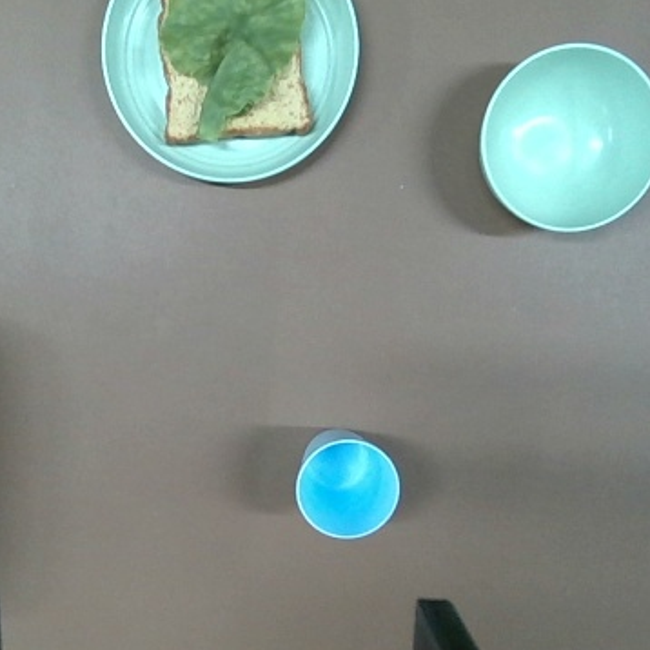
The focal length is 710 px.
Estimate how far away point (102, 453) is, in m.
0.612
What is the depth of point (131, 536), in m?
0.623
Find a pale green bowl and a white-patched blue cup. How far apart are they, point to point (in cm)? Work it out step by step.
Pale green bowl: at (576, 122), depth ≈ 55.0 cm
White-patched blue cup: at (345, 482), depth ≈ 59.3 cm
Gap across the image ≈ 33.8 cm
Depth gap = 59.3 - 55.0 = 4.3 cm
Total distance = √(gap across the image² + depth gap²) = √(33.8² + 4.3²) = 34.1 cm
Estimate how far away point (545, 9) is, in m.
0.553
